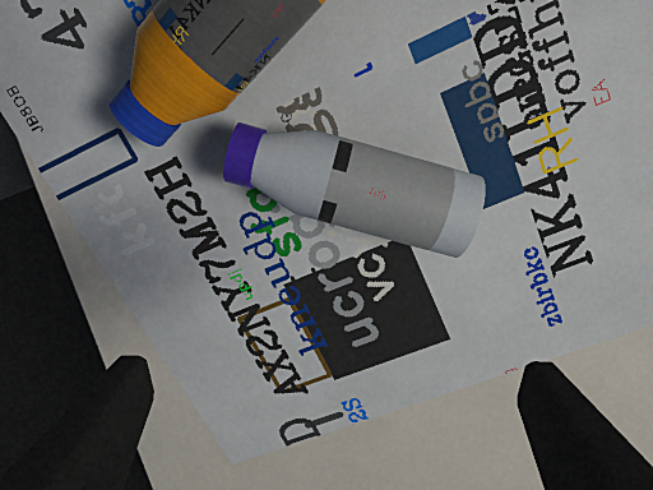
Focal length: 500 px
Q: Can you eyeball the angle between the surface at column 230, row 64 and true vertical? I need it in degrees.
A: 49
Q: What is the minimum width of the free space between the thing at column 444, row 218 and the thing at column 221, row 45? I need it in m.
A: 0.008
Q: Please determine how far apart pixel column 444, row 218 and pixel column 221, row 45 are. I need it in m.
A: 0.122
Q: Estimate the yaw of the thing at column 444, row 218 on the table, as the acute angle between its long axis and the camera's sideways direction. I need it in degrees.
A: 15
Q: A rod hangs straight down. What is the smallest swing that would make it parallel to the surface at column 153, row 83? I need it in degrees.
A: 62
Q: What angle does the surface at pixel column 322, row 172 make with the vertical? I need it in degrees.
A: 72
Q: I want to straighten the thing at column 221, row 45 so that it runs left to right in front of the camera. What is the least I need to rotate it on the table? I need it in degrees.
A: 44
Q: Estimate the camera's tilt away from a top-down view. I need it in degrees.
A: 21
